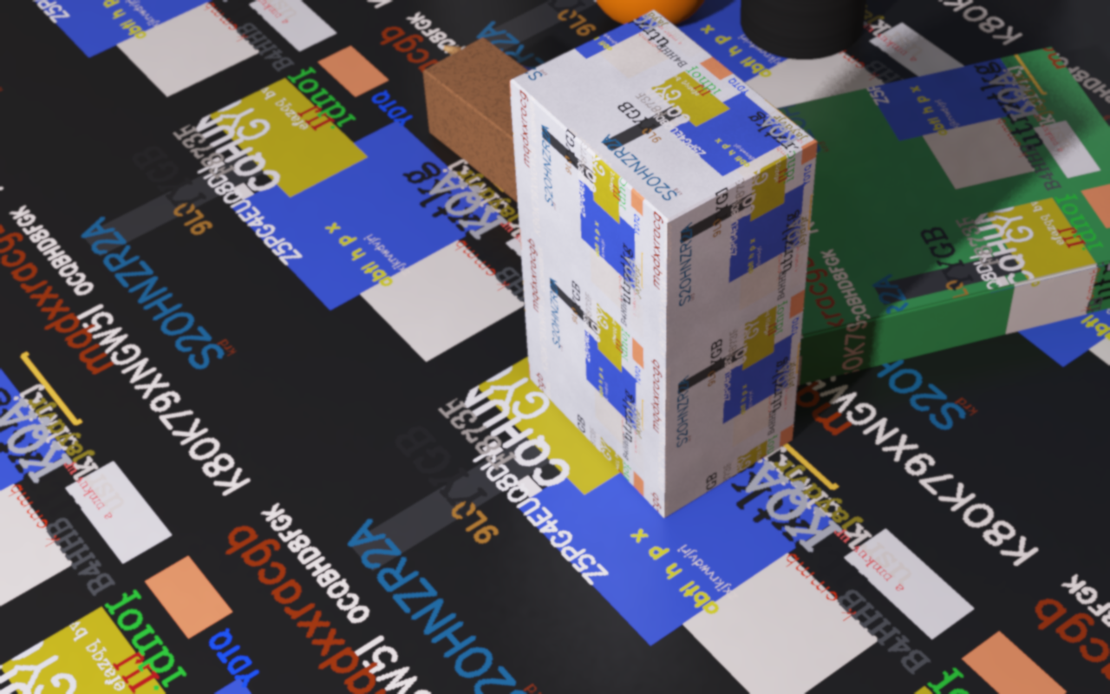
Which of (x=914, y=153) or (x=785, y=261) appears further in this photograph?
(x=914, y=153)

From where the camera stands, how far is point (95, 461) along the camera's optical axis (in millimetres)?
794

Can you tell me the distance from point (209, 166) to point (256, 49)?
0.273 ft

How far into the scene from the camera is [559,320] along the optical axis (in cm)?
75.9

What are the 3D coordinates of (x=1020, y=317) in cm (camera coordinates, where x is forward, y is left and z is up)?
(81.7, -19.2, 1.2)

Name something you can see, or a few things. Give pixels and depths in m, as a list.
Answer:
- box (662, 255): 0.659 m

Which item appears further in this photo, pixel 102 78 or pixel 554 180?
pixel 102 78

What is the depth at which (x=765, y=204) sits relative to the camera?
0.674 metres

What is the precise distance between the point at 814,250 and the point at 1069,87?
156 millimetres

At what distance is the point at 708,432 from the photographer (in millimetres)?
744

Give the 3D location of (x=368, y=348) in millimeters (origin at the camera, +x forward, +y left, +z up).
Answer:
(829, 78, -1)

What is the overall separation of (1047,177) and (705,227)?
9.55 inches

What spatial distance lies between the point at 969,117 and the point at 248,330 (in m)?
0.326

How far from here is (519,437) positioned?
794 mm

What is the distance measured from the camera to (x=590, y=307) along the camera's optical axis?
729 mm

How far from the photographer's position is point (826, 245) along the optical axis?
81.9 centimetres

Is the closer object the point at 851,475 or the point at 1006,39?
the point at 851,475

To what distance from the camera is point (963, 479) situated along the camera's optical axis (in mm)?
772
